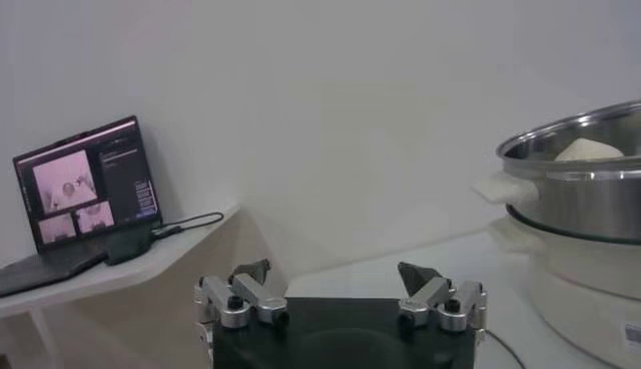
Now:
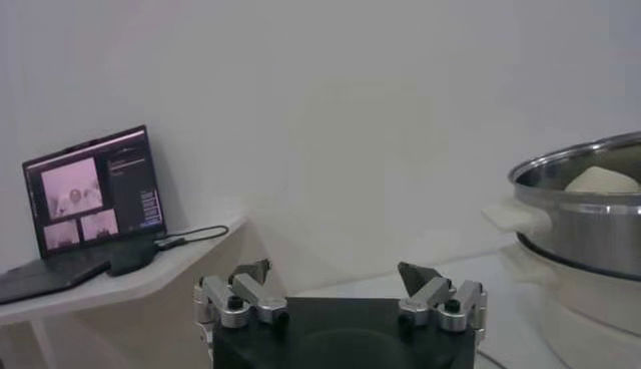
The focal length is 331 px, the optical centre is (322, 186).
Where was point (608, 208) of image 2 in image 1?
[592, 174]
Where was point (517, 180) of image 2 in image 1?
[505, 154]
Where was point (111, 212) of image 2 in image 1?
[106, 203]
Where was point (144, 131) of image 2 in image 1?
[135, 122]
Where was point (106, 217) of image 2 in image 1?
[101, 209]
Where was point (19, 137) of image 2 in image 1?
[7, 132]
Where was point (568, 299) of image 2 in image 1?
[555, 266]
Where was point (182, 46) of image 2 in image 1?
[169, 33]
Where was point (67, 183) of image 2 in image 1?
[60, 177]
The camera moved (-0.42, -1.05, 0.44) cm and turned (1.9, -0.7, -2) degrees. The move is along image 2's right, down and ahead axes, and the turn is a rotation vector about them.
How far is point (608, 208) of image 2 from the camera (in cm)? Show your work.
Same point in image 1: (592, 174)
Lens distortion: small
With the camera's turn undone = (592, 174) rotated by (-1.9, 0.7, 2) degrees = (599, 195)
Disparity in y = 195 - 208 = -13 px
Pixels from centre = 195 - 186 = 9 px
Depth = (focal length × move down - pixels from centre × move ahead) / disparity = (331 × (-1.05) - 9 × 0.44) / (-13) = (-347.55 - 3.96) / (-13) = -351.51 / (-13) = 27.0 cm
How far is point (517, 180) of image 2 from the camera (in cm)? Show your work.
Same point in image 1: (505, 154)
Lens distortion: small
With the camera's turn undone = (505, 154) rotated by (-1.9, 0.7, 2) degrees = (511, 171)
Disparity in y = 171 - 180 = -9 px, too small to triangulate
Depth by eye ≈ 40.8 cm
